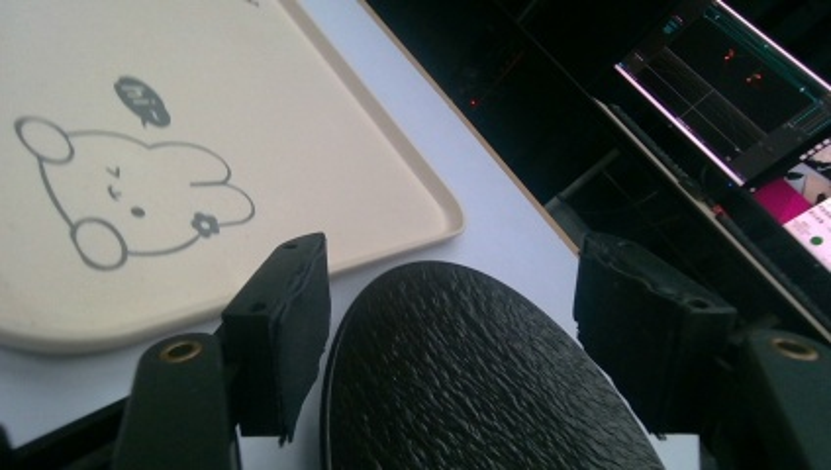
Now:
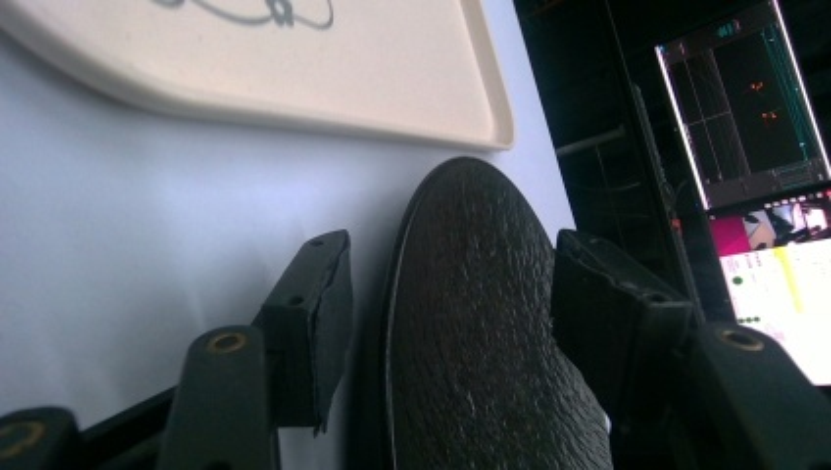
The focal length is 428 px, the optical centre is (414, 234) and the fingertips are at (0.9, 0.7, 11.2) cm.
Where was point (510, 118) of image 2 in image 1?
[458, 206]
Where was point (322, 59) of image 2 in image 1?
[251, 244]
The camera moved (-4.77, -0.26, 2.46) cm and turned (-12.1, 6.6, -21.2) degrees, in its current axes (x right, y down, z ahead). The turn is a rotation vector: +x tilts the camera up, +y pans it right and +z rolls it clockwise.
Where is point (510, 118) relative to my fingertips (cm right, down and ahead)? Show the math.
Match in image 1: (458, 206)
Lens distortion: small
Corrected for the turn = (458, 206) rotated by (12.1, -6.6, 21.2) degrees = (434, 125)
Disparity in x = 434 - 510 = -76 px
Pixels from centre = 434 - 414 = 20 px
Depth = (focal length × move right - pixels from centre × move ahead) / disparity = (428 × (-4.77) - 20 × 2.46) / (-76) = (-2041.56 - 49.2) / (-76) = -2090.76 / (-76) = 27.5 cm
Right of the camera = (x - centre x) × depth / focal length = (510 - 414) × 27.5 / 428 = 6.2 cm
Down from the camera = (y - centre y) × depth / focal length = (118 - 234) × 27.5 / 428 = -7.5 cm
From the fingertips = (right, down, depth) - fingertips = (6.2, -7.5, 27.5) - (0.9, 0.7, 11.2) = (5.3, -8.2, 16.3) cm
Would the fingertips close on that exact spot? no
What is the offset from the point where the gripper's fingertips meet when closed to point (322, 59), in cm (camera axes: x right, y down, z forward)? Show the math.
Match in image 1: (251, 244)
Lens distortion: small
Corrected for the turn = (251, 244) rotated by (12.1, -6.6, 21.2) degrees = (212, 78)
Disparity in x = 212 - 322 = -110 px
Pixels from centre = 212 - 414 = -202 px
Depth = (focal length × move right - pixels from centre × move ahead) / disparity = (428 × (-4.77) - (-202) × 2.46) / (-110) = (-2041.56 - (-496.92)) / (-110) = -1544.64 / (-110) = 14.0 cm
Right of the camera = (x - centre x) × depth / focal length = (322 - 414) × 14.0 / 428 = -3.0 cm
Down from the camera = (y - centre y) × depth / focal length = (59 - 234) × 14.0 / 428 = -5.7 cm
From the fingertips = (right, down, depth) - fingertips = (-3.0, -5.7, 14.0) - (0.9, 0.7, 11.2) = (-3.9, -6.4, 2.8) cm
Would the fingertips close on that exact spot? no
